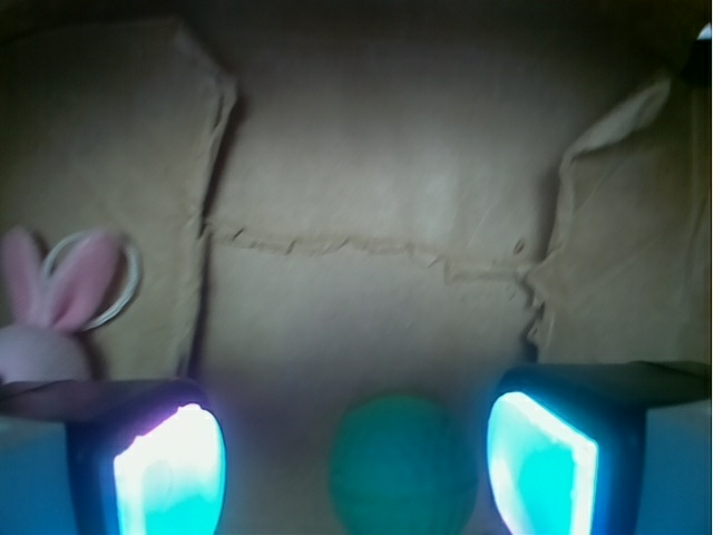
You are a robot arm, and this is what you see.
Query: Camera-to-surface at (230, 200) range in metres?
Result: 0.108 meters.
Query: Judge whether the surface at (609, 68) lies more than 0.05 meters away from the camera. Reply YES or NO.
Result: YES.
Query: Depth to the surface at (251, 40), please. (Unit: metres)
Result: 0.106 meters.
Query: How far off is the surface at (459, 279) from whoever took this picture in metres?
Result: 0.110 meters.
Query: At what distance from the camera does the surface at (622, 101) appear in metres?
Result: 0.103 meters.
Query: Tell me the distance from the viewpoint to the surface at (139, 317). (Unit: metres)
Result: 0.107 meters.
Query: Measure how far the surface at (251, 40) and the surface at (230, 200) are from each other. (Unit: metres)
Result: 0.048 meters.
